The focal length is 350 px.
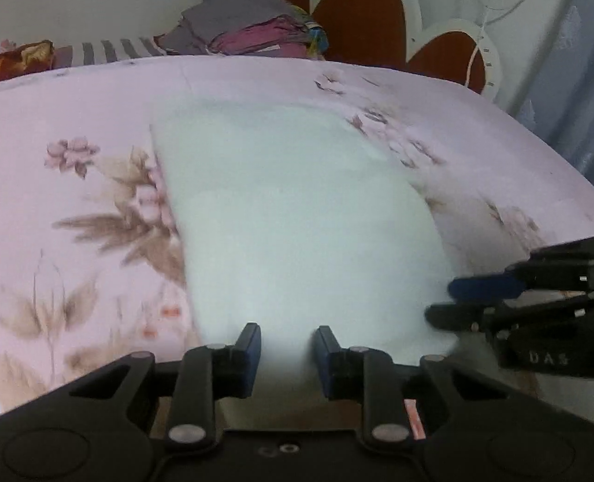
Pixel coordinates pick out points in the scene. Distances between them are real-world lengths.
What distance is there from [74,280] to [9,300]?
0.041 meters

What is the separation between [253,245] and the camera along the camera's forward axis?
0.197m

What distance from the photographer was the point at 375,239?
0.227 metres

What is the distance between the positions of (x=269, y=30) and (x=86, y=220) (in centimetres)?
130.4

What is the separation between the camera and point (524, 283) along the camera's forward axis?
0.487 feet

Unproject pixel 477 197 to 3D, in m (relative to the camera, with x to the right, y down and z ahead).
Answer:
(0.212, -0.052, 0.363)

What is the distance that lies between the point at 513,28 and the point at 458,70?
10.61 inches

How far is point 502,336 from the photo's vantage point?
13.2cm

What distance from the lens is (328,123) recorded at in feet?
1.110

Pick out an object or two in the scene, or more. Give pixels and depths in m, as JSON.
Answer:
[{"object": "pale white garment", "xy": [298, 217], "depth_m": 0.225}, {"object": "pink flowered bedsheet", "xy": [42, 217], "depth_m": 0.173}]

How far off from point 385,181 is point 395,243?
6.8cm

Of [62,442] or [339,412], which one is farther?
[339,412]

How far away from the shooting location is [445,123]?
535mm

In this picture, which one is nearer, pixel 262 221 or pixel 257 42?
pixel 262 221

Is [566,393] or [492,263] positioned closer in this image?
[566,393]

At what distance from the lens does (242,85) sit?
0.402 meters

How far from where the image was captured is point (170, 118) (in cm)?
29.2

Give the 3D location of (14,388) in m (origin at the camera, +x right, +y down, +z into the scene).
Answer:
(-0.124, 0.063, 0.102)
